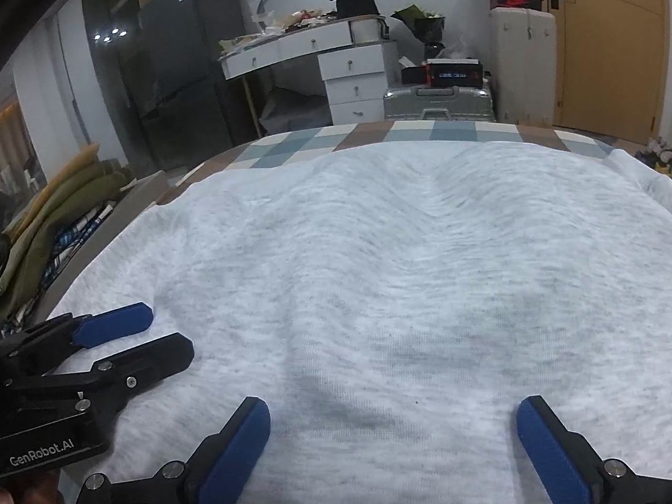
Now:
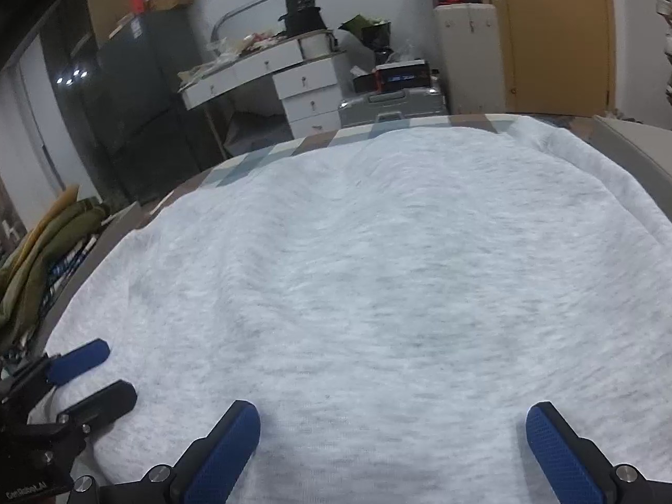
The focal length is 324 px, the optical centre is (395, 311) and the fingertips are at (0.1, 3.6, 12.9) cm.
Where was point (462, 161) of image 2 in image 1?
[586, 195]
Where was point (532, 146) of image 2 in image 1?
[640, 190]
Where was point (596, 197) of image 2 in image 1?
out of view
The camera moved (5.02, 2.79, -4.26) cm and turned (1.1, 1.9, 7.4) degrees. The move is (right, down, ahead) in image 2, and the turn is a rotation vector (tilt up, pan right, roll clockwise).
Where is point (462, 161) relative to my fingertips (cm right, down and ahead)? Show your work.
In image 1: (586, 195)
Lens distortion: too large to triangulate
Estimated depth ≈ 20.3 cm
Right of the camera ≈ 4.6 cm
Down from the camera ≈ -10.3 cm
Offset = (right, down, depth) − fingertips = (4.6, -10.3, 20.3) − (0.1, 3.6, 12.9) = (4.5, -13.9, 7.4) cm
Between the fingers? no
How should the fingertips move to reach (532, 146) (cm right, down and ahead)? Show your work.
In image 1: (640, 190)
Lens distortion: too large to triangulate
Estimated depth ≈ 23.9 cm
Right of the camera ≈ 12.0 cm
Down from the camera ≈ -14.5 cm
Offset = (right, down, depth) − fingertips = (12.0, -14.5, 23.9) − (0.1, 3.6, 12.9) = (11.9, -18.1, 11.0) cm
Between the fingers? no
